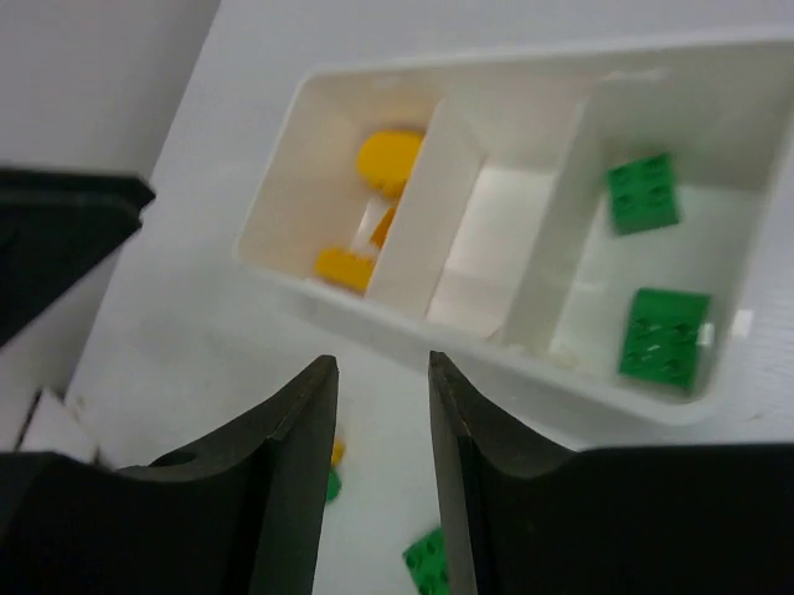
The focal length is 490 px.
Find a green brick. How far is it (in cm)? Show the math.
Position in the image: (640, 185)
Edge pixels: (636, 161), (649, 230)
Apparent size = √((649 - 636)² + (230 - 161)²) = 70 px
True size ≈ 3.6 cm
Distance = focal length · true size / apparent size = 490 · 3.6 / 70 = 25.2 cm
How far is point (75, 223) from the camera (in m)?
0.15
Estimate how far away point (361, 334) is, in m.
0.36
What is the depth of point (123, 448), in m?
0.51
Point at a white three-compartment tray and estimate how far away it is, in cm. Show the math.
Position in the image: (503, 254)
Edge pixels: (298, 91), (756, 242)
Apparent size = √((756 - 298)² + (242 - 91)²) = 482 px
True size ≈ 27.4 cm
Distance = focal length · true size / apparent size = 490 · 27.4 / 482 = 27.9 cm
